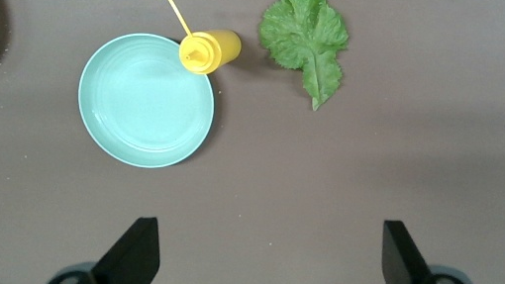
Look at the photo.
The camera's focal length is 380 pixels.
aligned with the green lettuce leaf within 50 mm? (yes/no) No
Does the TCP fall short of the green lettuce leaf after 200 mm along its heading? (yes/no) Yes
